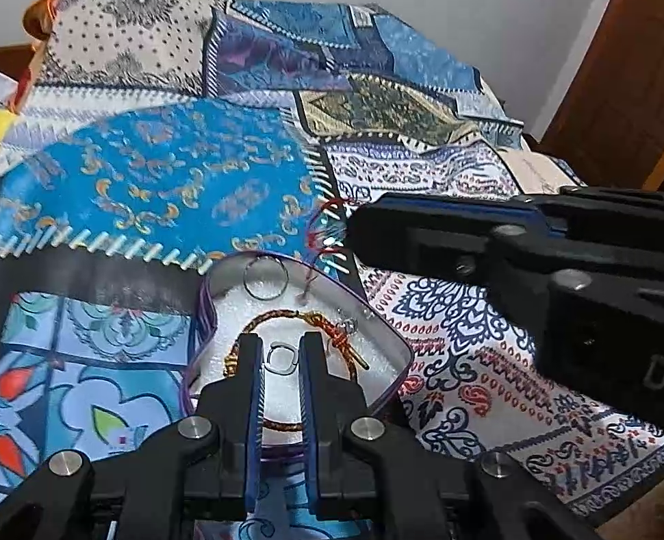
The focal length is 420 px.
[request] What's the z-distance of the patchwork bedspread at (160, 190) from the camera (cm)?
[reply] Roughly 24.5cm.
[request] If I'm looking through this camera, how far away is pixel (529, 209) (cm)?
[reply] Pixel (529, 209) sits about 10.3cm away.
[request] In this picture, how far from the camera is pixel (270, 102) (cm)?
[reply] The depth is 42.8cm.
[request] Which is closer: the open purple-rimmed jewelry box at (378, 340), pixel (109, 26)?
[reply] Pretty sure it's the open purple-rimmed jewelry box at (378, 340).
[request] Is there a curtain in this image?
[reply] no
